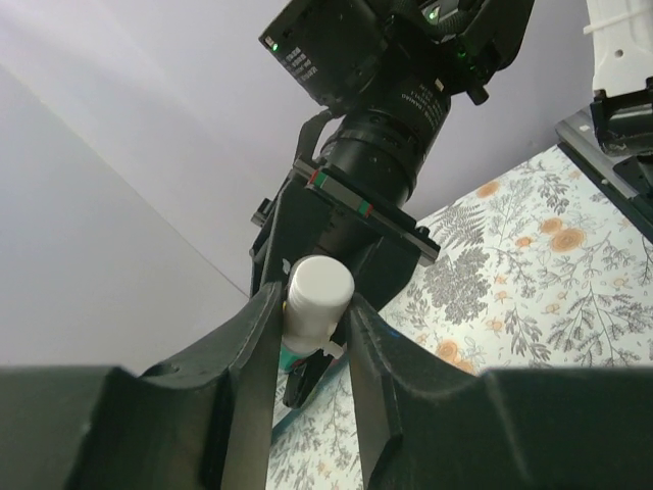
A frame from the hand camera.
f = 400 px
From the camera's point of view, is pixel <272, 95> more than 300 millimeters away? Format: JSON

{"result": true}

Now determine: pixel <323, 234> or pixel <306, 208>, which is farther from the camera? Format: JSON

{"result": "pixel <323, 234>"}

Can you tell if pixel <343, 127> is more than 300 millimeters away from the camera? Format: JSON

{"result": false}

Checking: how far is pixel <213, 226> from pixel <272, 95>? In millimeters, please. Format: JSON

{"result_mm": 331}

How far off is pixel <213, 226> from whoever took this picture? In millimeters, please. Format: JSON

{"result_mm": 901}

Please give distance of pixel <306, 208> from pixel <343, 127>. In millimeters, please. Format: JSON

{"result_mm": 80}

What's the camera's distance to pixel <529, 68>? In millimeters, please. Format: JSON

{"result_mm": 636}

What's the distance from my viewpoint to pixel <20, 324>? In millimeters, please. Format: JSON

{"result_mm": 578}

